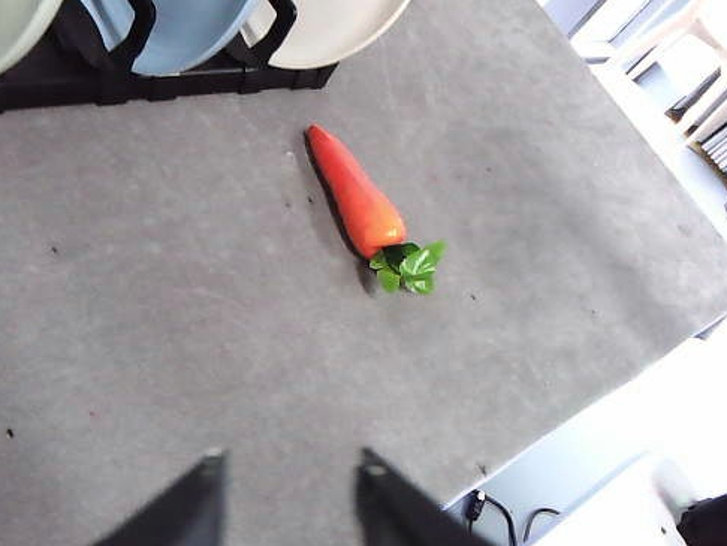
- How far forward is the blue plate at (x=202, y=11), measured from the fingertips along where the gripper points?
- 0.398 metres
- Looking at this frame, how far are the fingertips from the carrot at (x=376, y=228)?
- 0.411 metres
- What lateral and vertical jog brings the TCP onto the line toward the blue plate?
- 0.061 metres left, 0.116 metres up
